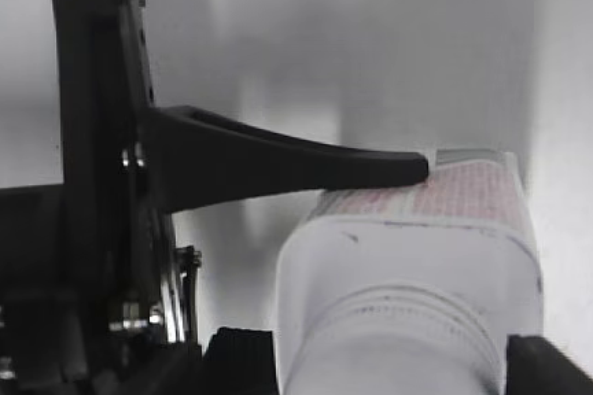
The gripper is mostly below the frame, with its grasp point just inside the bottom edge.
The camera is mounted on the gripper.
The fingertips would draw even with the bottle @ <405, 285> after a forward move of 0.015 m.
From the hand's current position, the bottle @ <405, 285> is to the right.
